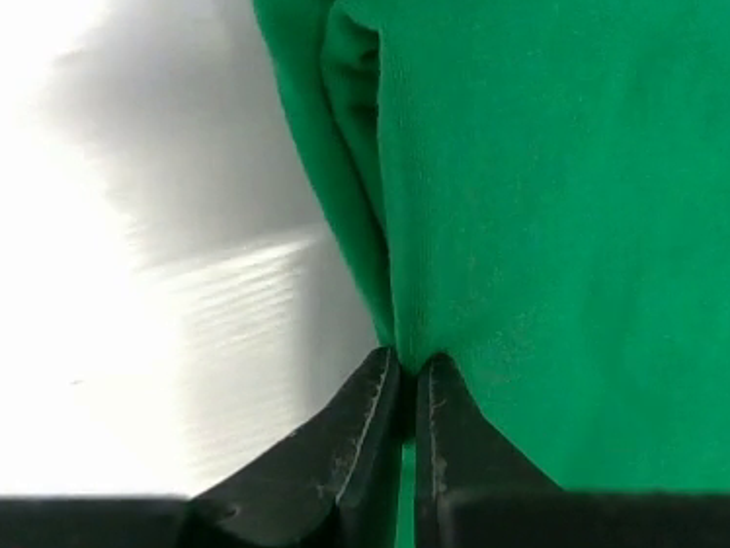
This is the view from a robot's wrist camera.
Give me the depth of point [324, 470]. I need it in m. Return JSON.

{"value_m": 0.087}

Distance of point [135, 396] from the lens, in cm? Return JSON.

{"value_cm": 18.6}

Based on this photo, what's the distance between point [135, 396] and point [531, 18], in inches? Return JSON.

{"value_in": 4.9}

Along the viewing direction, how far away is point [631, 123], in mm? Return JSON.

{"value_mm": 169}

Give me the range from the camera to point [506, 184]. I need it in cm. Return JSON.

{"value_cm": 16.2}

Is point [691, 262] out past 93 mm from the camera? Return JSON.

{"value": true}

